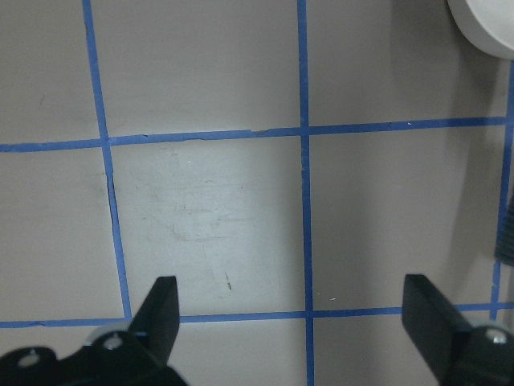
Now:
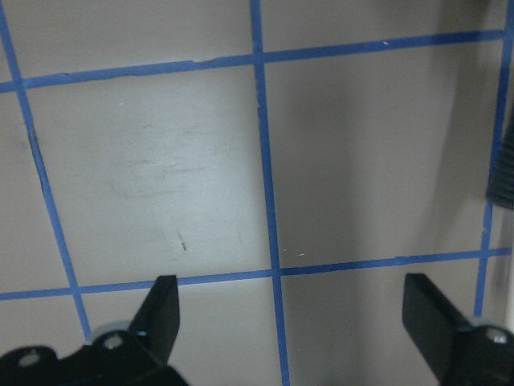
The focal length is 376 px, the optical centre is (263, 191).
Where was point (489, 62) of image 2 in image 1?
[495, 142]
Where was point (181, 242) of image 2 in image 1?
[228, 282]
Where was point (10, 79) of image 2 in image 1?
[99, 136]
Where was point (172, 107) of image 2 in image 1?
[231, 166]
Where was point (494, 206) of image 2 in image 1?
[501, 264]
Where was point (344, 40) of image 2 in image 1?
[376, 120]
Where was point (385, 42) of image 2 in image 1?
[409, 123]
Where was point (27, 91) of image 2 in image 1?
[111, 147]
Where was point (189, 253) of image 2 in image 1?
[232, 292]
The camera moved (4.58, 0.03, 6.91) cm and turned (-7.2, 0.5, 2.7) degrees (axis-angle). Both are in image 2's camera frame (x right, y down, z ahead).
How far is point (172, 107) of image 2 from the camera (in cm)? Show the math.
Match in image 1: (231, 166)
Lens distortion: small
Corrected for the turn = (231, 166) rotated by (7.2, -0.5, -2.7) degrees = (225, 120)
Shift in x = 225 - 172 = 53 px
Pixels from centre = 225 - 263 = -38 px
Depth = (focal length × move right - pixels from centre × move ahead) / shift = (376 × 4.58 - (-38) × 6.91) / 53 = (1722.08 - (-262.58)) / 53 = 1984.66 / 53 = 37.4 cm
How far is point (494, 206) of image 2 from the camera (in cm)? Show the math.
Match in image 1: (501, 264)
Lens distortion: small
Corrected for the turn = (501, 264) rotated by (7.2, -0.5, -2.7) degrees = (495, 205)
Shift in x = 495 - 494 = 1 px, too small to triangulate
Depth ≈ 41.1 cm
